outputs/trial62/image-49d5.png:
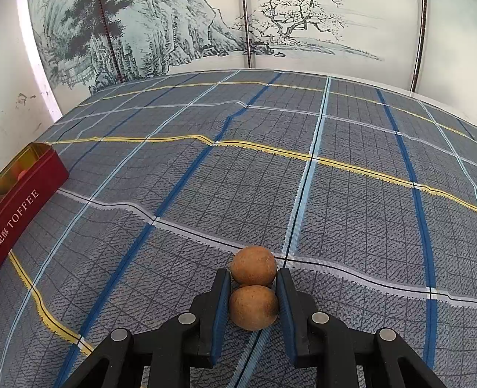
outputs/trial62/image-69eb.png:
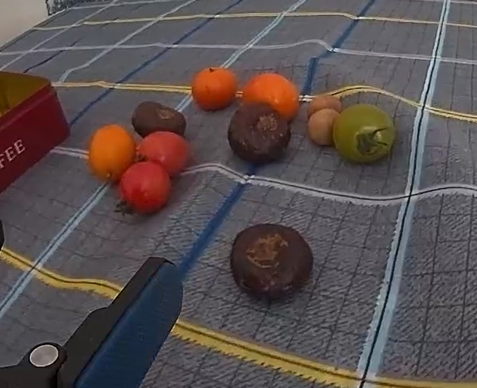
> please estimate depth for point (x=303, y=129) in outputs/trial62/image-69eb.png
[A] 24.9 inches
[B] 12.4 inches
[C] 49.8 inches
B
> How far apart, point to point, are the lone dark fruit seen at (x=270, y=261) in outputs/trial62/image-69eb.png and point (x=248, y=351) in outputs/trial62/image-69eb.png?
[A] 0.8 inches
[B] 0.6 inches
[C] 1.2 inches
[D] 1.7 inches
D
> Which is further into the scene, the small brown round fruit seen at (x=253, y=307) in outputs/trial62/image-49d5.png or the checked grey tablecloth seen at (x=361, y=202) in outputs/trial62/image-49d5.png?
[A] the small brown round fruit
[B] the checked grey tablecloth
B
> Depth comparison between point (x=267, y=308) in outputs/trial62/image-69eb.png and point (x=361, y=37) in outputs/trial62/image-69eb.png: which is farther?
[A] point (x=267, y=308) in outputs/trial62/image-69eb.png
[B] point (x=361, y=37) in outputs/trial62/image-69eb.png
B
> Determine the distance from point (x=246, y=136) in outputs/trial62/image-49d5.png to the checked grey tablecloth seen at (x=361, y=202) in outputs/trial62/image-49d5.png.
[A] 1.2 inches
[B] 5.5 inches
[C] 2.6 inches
B
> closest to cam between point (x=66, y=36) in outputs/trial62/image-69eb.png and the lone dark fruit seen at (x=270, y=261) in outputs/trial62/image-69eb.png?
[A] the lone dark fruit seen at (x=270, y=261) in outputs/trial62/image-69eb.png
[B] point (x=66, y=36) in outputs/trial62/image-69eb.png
A
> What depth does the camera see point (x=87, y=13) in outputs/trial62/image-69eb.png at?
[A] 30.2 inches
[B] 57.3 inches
A
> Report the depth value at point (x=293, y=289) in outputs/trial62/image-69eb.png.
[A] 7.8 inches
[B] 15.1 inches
A
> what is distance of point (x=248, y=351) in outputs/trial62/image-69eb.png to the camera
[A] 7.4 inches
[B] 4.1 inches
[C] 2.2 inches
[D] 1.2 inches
A
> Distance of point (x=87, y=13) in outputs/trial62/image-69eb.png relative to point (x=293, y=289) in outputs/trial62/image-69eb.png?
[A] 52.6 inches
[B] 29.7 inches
B
